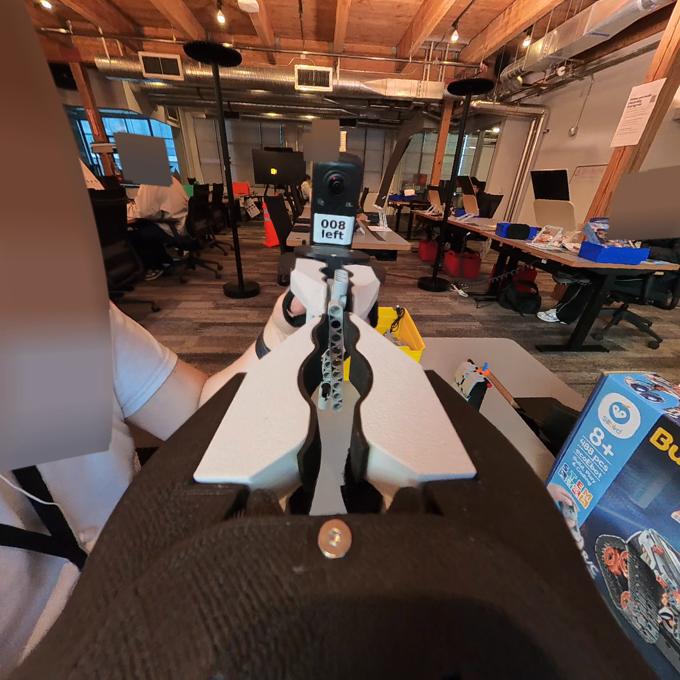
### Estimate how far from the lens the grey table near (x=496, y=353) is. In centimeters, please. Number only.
78.3

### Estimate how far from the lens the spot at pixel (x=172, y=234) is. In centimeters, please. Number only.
310.5

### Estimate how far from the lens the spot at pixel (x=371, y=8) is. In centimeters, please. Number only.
433.2

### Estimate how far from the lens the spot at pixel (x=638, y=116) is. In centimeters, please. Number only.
243.0

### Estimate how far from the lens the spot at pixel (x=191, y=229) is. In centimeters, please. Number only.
316.3

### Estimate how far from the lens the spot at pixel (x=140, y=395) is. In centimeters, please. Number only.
38.2

